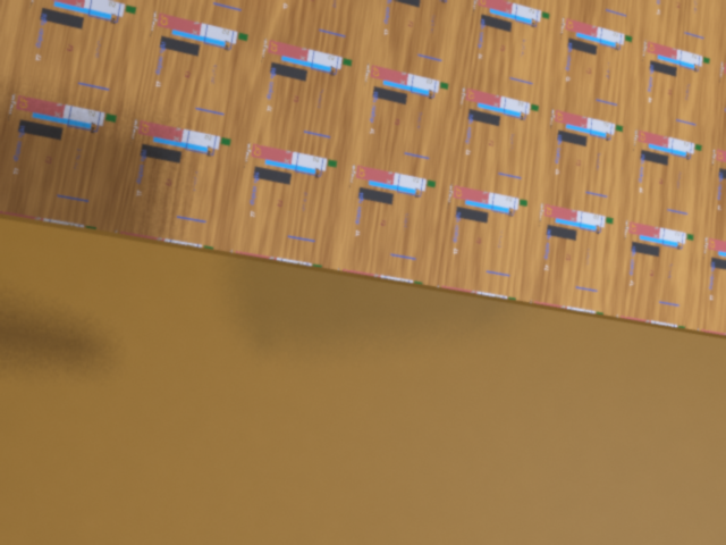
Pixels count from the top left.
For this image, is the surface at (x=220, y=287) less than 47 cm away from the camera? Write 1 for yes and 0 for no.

1

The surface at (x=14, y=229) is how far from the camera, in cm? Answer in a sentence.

From where the picture was taken, the surface at (x=14, y=229) is about 24.8 cm away.

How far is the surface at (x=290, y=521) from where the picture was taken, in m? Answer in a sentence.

In this image, the depth of the surface at (x=290, y=521) is roughly 0.266 m.

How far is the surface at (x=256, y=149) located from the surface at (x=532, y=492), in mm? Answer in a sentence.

A string stretched from the surface at (x=256, y=149) to the surface at (x=532, y=492) would measure 835 mm.

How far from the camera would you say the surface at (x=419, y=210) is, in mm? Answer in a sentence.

From the viewpoint of this photo, the surface at (x=419, y=210) is 1109 mm away.

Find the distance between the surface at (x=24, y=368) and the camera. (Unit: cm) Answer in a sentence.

The camera is separated from the surface at (x=24, y=368) by 24.6 cm.

